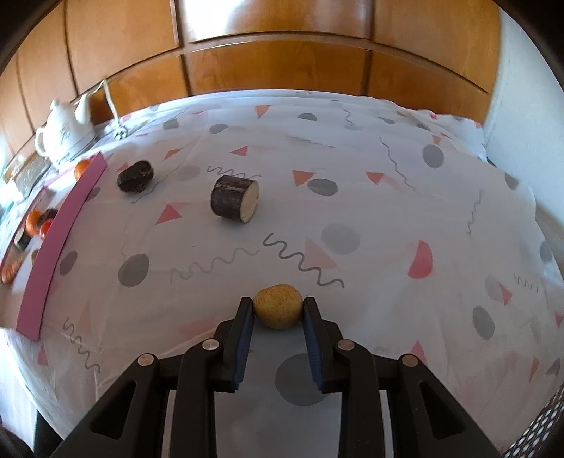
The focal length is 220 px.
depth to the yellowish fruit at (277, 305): 0.108 m.
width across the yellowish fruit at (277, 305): 0.026 m.
